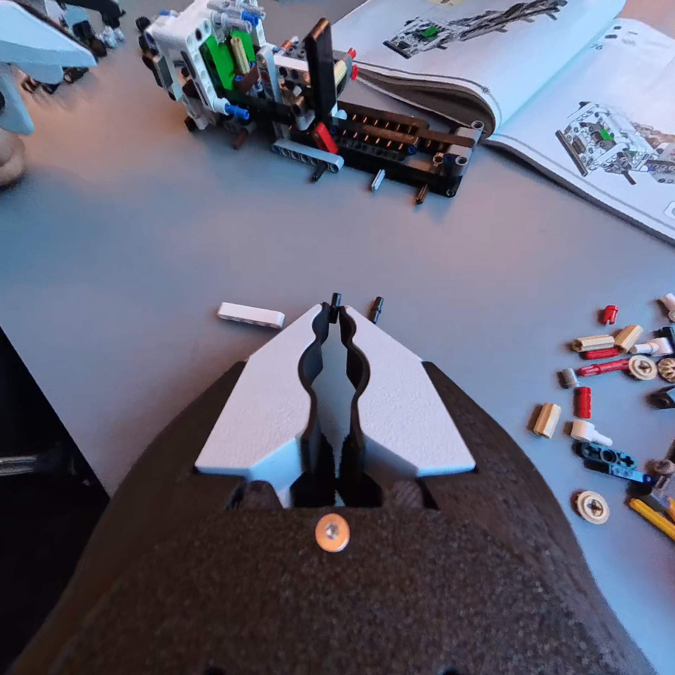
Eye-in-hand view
3D distance between pixel [239, 245] and the white beam at pixel [250, 315]: 56 millimeters
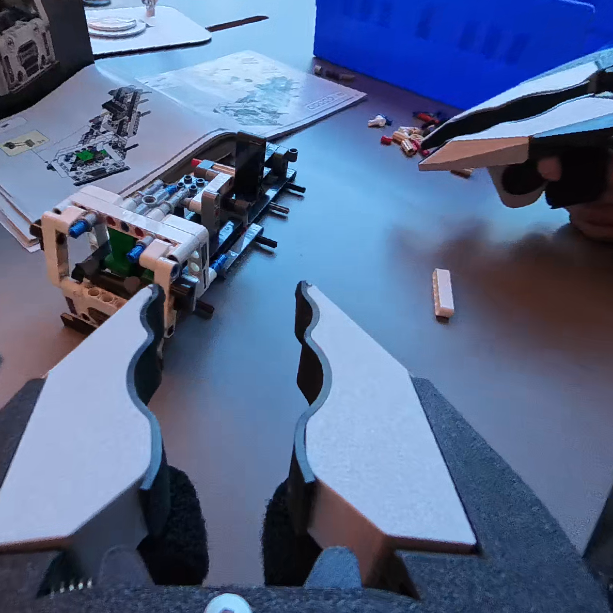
3D distance between pixel [0, 500] and the half-built truck chassis at pixel [163, 229]: 139 millimeters
